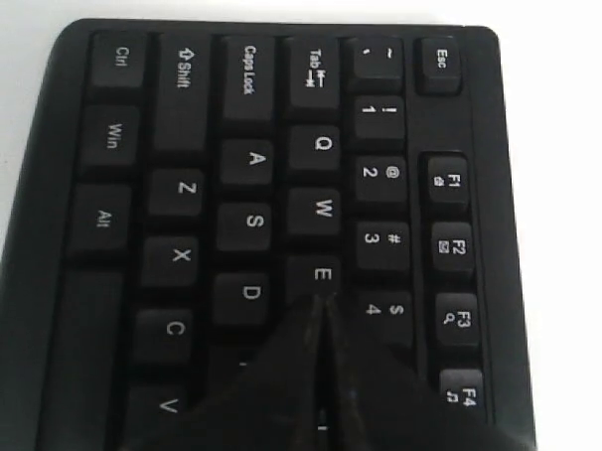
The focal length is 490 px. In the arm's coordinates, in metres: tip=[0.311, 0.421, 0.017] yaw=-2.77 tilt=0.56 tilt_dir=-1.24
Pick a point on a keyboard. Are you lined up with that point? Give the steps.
Keyboard: pixel (222, 173)
Where the gripper would land: (321, 353)
Offset right in the image ≈ -0.029 m
Offset up in the image ≈ 0.048 m
Image right, in the arm's axes = (cos(yaw), sin(yaw)) = (cos(-2.77), sin(-2.77)) = (-0.932, -0.363)
Image up, in the arm's axes = (-sin(yaw), cos(yaw)) = (0.363, -0.932)
Move = offset right × image right + offset up × image up = -0.029 × (-0.932, -0.363) + 0.048 × (0.363, -0.932) = (0.044, -0.034) m
Goal = tip + move = (0.311, 0.421) + (0.044, -0.034) = (0.355, 0.387) m
Distance to move = √(0.044² + (-0.034)²) = 0.056 m
Lined up (within 0.02 m)? 0.056 ≥ 0.02, so no
